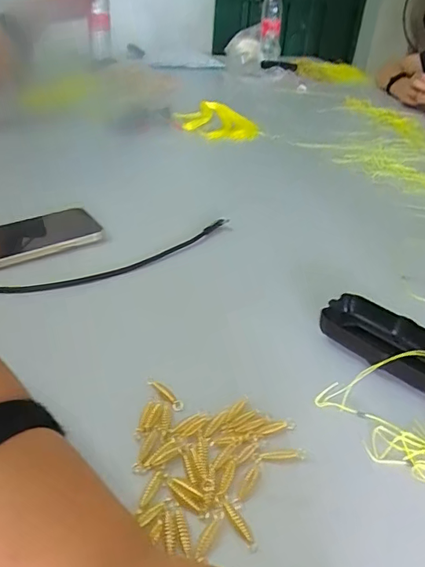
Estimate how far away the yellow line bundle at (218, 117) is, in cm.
77.4
